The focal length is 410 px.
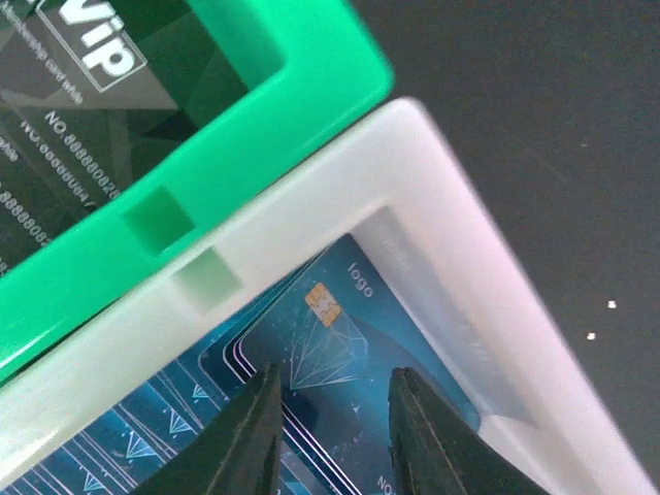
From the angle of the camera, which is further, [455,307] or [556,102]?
[556,102]

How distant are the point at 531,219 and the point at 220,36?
0.387 feet

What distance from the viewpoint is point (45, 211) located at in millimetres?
119

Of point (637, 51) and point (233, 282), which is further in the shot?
point (637, 51)

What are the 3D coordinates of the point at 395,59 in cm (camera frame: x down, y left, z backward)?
(-6.1, -2.2, -12.9)

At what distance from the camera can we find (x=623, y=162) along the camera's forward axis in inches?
5.61

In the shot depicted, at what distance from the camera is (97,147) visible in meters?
0.118

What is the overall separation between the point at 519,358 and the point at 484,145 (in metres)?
0.093

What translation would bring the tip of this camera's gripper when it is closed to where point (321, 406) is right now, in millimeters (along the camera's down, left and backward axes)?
(11, 4, -16)

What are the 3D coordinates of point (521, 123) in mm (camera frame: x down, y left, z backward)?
(-43, -66, -136)

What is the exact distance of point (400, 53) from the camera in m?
0.129

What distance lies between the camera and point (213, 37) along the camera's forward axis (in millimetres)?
120

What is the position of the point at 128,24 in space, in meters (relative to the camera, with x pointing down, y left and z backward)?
(-0.065, 0.057, -0.115)

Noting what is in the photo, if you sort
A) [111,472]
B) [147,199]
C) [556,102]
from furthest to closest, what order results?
[556,102] > [111,472] > [147,199]

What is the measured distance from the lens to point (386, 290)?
0.372 ft

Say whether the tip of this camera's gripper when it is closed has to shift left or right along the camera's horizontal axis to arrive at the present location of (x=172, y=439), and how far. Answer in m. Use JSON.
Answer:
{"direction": "left", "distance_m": 0.046}

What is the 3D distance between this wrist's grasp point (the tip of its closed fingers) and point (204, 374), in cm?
3.8

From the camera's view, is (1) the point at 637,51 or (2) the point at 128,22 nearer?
(2) the point at 128,22

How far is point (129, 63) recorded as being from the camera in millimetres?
116

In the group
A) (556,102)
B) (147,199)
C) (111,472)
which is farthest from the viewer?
(556,102)

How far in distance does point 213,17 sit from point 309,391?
108 mm

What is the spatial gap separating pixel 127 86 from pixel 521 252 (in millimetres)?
139

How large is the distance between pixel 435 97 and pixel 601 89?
60mm

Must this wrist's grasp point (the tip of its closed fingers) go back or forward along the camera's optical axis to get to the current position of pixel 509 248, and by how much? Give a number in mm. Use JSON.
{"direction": "forward", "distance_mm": 47}

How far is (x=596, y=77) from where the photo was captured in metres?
0.137

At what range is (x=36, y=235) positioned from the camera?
0.120m

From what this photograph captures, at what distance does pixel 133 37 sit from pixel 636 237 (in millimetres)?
182
